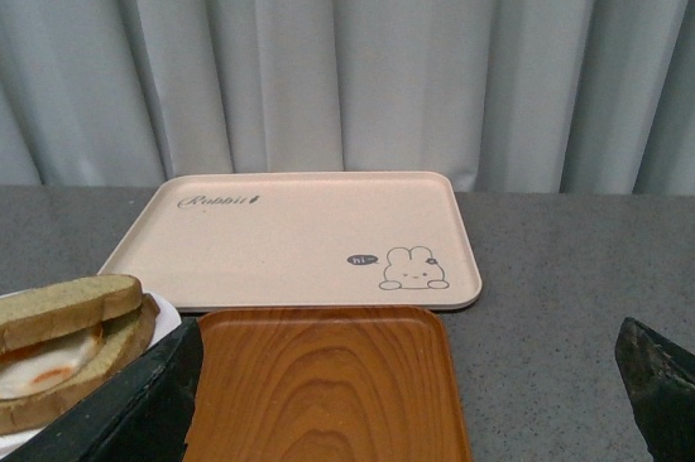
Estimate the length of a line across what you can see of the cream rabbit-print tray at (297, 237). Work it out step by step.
Actual span ≈ 37.7 cm
Edge pixels: (120, 242), (468, 240)
Span in pixels = √((468 − 120)² + (242 − 240)²) = 348 px
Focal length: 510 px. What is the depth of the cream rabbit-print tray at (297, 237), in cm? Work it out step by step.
Depth = focal length × actual span ÷ span in pixels = 510 × 37.7 ÷ 348 = 55.2 cm
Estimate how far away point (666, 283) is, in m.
0.489
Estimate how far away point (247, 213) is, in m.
0.606
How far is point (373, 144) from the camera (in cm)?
64.7
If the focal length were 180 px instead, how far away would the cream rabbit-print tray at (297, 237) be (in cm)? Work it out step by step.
Depth = focal length × actual span ÷ span in pixels = 180 × 37.7 ÷ 348 = 19.5 cm
